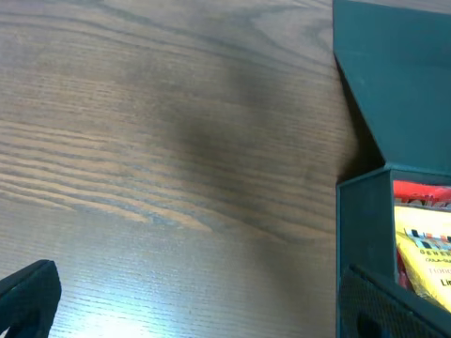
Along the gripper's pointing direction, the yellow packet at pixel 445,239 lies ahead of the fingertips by 13 cm.
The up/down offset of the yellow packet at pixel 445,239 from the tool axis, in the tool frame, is 9 cm down.
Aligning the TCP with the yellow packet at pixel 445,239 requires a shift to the right.
